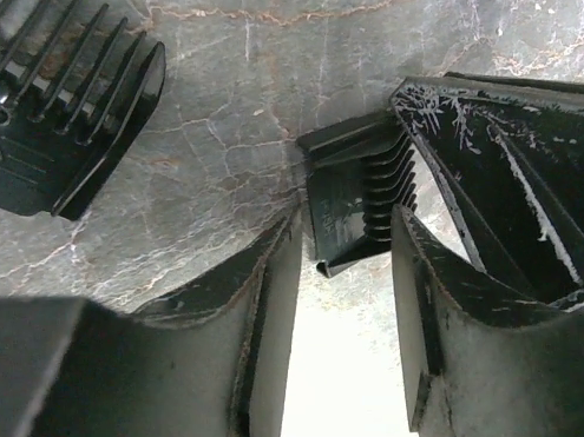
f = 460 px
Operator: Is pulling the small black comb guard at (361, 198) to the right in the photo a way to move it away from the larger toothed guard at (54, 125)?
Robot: yes
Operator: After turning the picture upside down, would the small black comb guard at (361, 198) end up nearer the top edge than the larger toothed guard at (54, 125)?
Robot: yes
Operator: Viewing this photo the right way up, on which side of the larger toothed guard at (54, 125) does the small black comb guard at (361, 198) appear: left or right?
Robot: right
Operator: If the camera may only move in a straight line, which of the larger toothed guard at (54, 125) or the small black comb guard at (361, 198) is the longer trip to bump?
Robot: the small black comb guard
